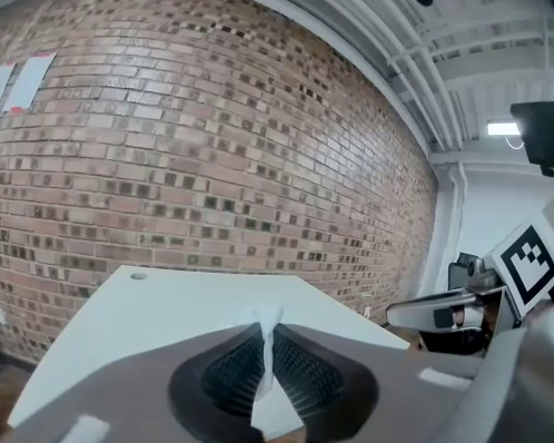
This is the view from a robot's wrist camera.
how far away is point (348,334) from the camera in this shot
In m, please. 0.372 metres
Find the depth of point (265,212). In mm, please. 761 millimetres
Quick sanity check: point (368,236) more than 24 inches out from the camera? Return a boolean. true
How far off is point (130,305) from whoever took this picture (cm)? 28.3 centimetres
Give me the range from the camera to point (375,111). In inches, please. 46.8 inches
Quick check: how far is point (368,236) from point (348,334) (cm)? 99.5 centimetres
